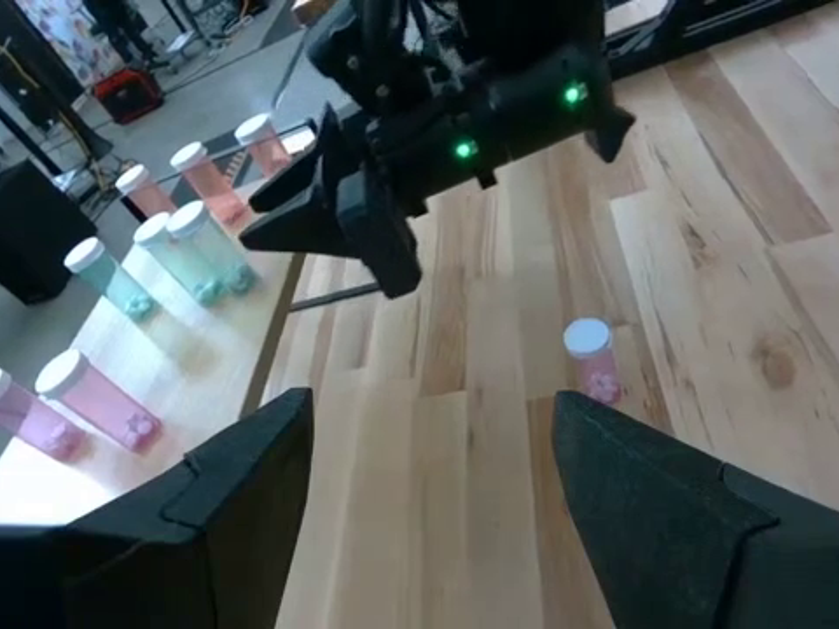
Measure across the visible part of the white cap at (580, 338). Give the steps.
True size ≈ 2.6 cm
Edge pixels: (565, 344), (608, 330)
Size in pixels = √((608 − 565)² + (344 − 330)²) = 45 px
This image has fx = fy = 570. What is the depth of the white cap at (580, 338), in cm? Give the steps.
Depth = focal length × true size / size in pixels = 570 × 2.6 / 45 = 32.9 cm
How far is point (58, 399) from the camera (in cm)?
27.8
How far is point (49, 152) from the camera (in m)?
4.303
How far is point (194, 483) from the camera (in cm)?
6.7
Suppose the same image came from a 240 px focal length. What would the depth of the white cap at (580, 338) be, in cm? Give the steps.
Depth = focal length × true size / size in pixels = 240 × 2.6 / 45 = 13.9 cm
